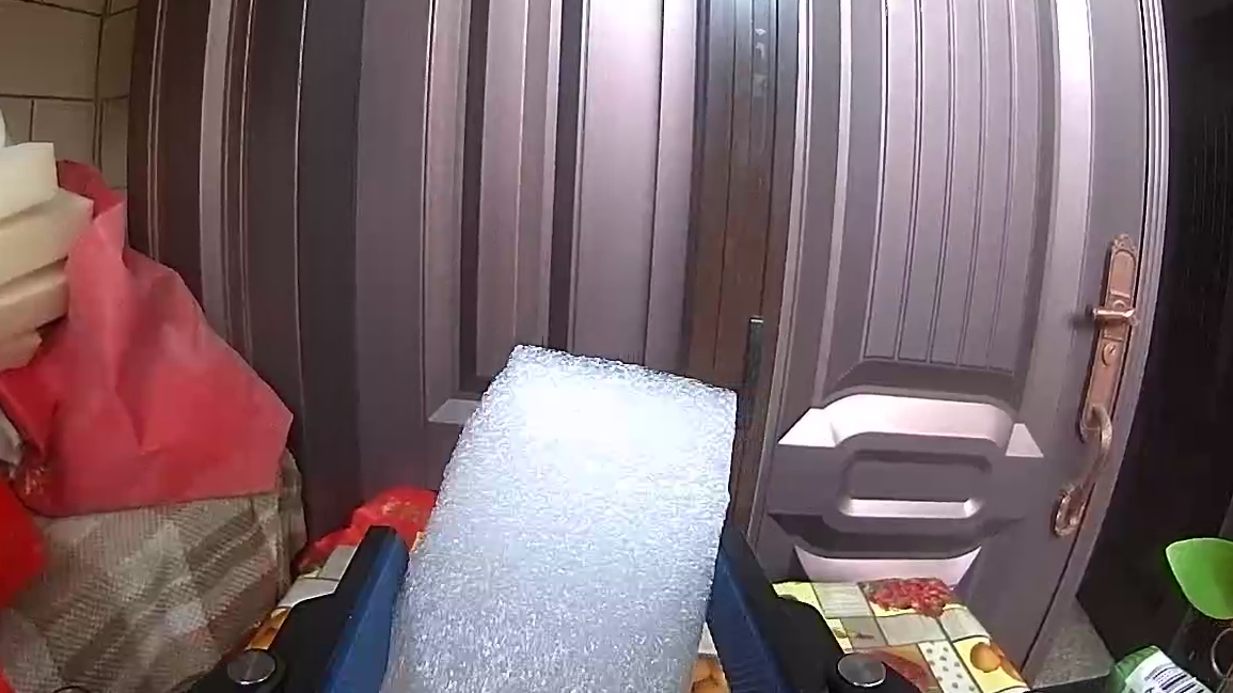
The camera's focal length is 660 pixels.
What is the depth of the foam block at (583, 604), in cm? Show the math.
True size ≈ 5.0 cm
Edges: (412, 556), (698, 636)
Apparent size = sqrt((698 - 412)^2 + (636 - 556)^2) = 297 px
Depth = focal length * true size / apparent size = 660 * 5.0 / 297 = 11.1 cm
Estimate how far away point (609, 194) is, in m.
0.883
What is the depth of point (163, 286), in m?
0.588
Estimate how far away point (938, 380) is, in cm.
91.0
